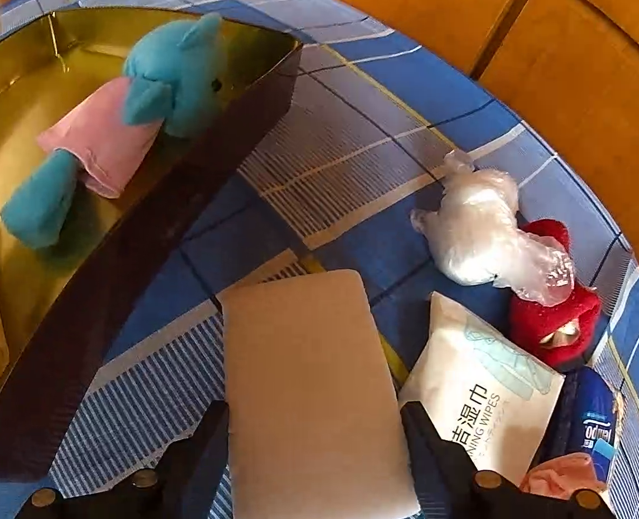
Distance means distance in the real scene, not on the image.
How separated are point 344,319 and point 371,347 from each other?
0.014 meters

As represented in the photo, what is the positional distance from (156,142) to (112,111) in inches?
1.94

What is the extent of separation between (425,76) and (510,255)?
8.76 inches

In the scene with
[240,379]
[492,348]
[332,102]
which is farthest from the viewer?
[332,102]

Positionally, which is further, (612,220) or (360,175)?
(612,220)

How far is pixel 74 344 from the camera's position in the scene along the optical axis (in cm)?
10.0

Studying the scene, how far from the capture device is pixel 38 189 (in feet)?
0.397

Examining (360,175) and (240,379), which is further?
(360,175)

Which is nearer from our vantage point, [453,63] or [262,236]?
[262,236]

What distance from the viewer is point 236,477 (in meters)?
0.089

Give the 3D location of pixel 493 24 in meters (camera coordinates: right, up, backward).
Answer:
(0.178, 0.253, -0.287)

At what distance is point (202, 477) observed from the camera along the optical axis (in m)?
0.074

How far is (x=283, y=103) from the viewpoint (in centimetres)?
21.2

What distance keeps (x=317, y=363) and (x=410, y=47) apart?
1.137ft

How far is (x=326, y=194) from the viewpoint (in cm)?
19.3

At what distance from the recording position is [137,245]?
12.1cm

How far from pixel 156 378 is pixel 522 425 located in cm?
15.3

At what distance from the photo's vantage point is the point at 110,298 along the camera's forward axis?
0.379 ft

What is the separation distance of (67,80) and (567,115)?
17.60 inches

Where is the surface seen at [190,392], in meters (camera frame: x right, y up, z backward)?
(-0.051, -0.051, -0.128)

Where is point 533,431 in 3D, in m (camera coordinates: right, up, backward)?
(0.092, -0.069, -0.121)

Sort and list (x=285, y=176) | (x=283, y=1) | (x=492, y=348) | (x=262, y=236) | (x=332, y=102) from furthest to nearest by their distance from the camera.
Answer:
(x=283, y=1) → (x=332, y=102) → (x=285, y=176) → (x=262, y=236) → (x=492, y=348)

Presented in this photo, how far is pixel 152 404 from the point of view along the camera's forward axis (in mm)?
122
